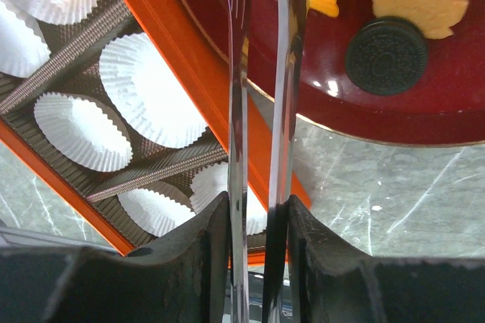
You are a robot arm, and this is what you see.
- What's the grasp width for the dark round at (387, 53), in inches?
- Somewhere near 1.7 inches.
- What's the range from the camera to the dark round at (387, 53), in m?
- 0.161 metres.
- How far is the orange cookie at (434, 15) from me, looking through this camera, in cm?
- The camera is 14.6 centimetres from the orange cookie at (434, 15).
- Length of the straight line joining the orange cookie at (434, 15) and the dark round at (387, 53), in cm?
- I'd say 2.8 centimetres.
